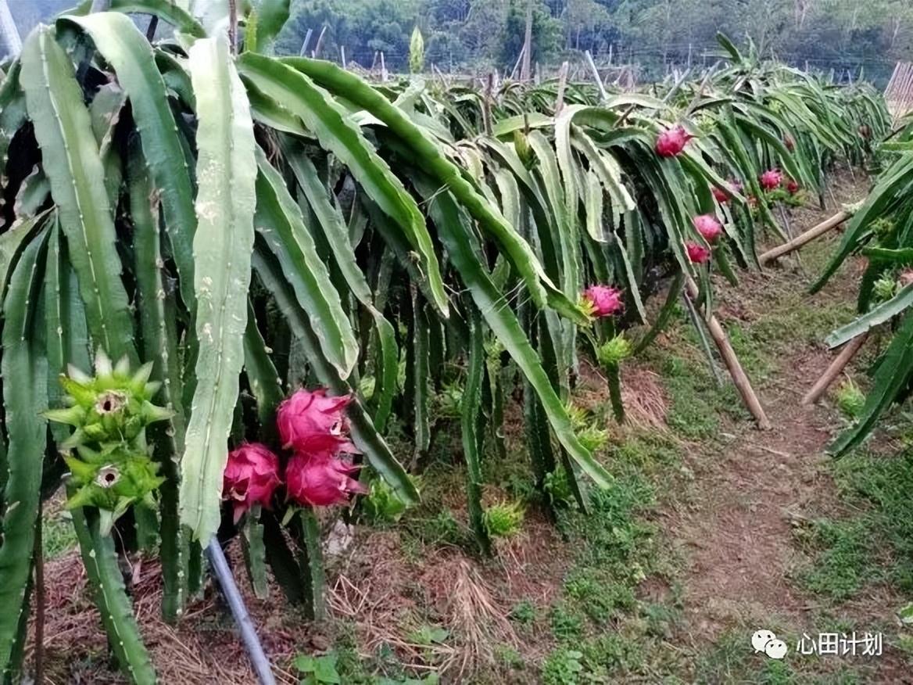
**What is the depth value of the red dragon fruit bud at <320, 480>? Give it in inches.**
Around 51.7 inches.

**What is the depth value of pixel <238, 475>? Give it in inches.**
Around 51.4 inches.

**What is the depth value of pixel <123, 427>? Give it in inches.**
Around 46.5 inches.

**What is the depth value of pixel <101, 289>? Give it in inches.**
Around 51.4 inches.

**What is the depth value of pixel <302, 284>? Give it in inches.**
Around 54.6 inches.

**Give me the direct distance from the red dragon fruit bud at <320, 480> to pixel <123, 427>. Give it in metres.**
Around 0.249 metres.

